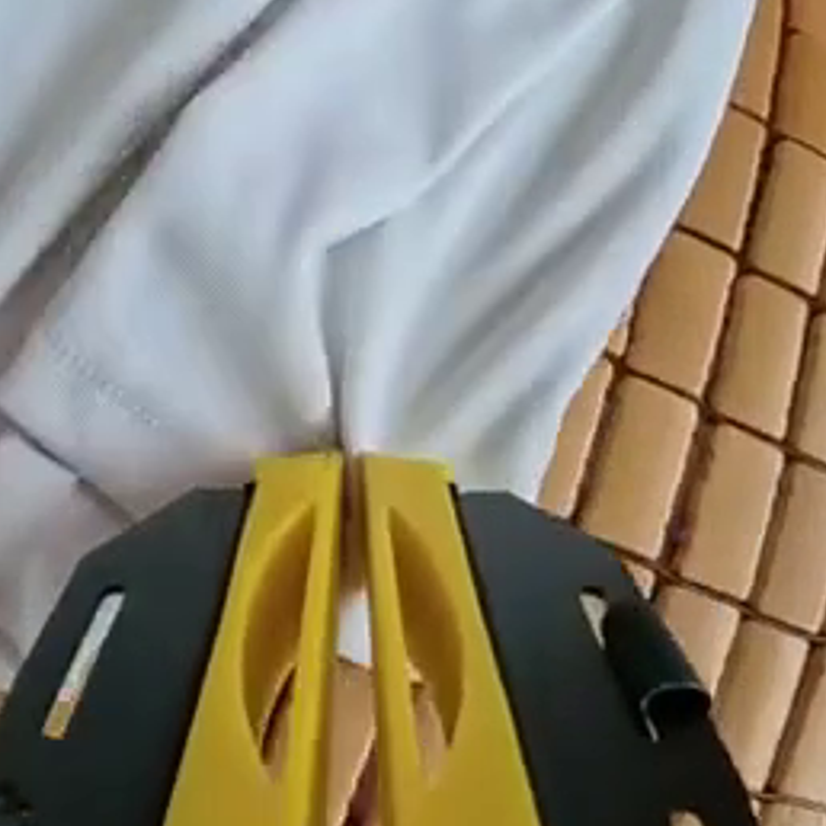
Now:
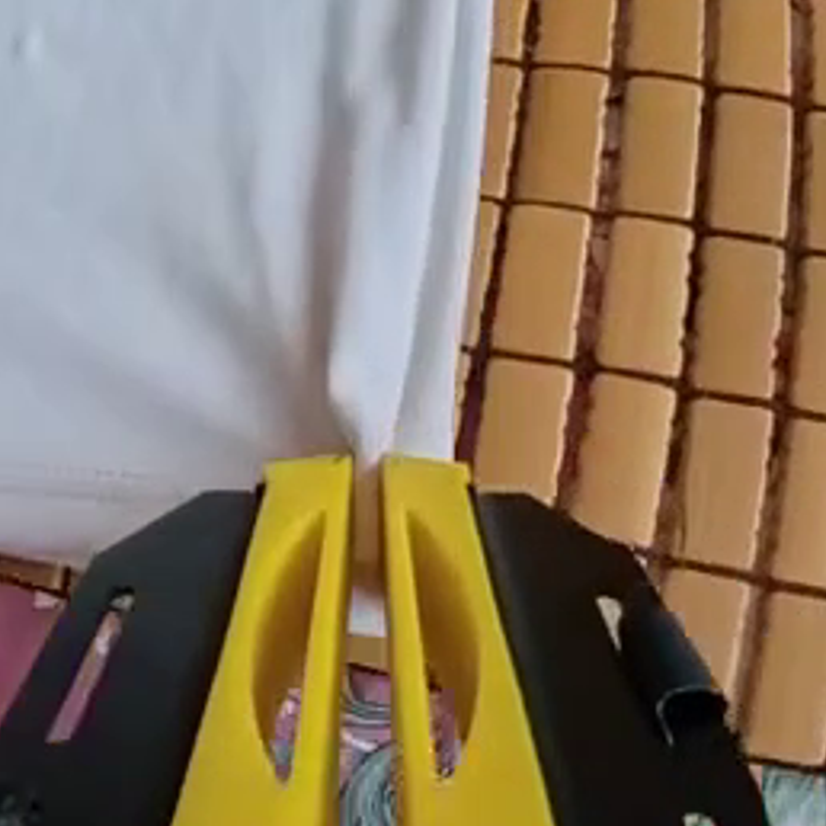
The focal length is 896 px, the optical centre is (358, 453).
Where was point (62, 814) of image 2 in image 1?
on the gripper
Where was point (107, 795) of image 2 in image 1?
on the gripper
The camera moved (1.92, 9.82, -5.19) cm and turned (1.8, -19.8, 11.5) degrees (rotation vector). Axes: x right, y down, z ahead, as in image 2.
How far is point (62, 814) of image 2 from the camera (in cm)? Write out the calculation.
In image 1: it moves with the camera, so can't triangulate
Depth: about 7.0 cm
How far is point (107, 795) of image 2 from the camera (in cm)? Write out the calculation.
In image 1: it moves with the camera, so can't triangulate
Depth: about 7.2 cm
